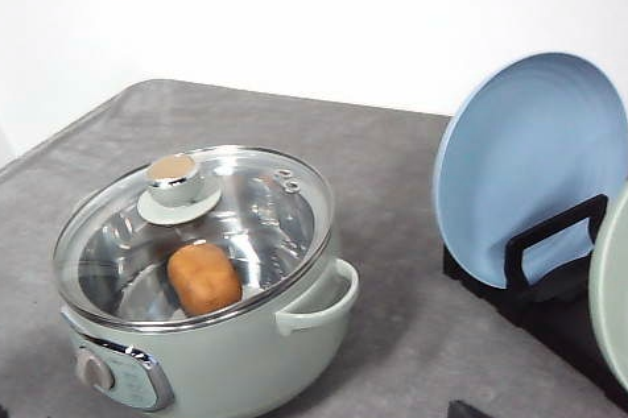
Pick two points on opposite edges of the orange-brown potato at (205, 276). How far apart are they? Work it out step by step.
Real span ≈ 5.7 cm
Edges: (174, 291), (232, 264)
Apparent span = √((232 − 174)² + (291 − 264)²) = 64 px
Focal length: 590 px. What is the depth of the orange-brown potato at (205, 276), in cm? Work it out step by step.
Distance from the camera = focal length × real span / apparent span = 590 × 5.7 / 64 = 52.5 cm
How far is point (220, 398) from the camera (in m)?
0.453
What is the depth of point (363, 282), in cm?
60.2
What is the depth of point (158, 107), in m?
1.019
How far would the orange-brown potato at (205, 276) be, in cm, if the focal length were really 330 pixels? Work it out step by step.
Distance from the camera = focal length × real span / apparent span = 330 × 5.7 / 64 = 29.4 cm
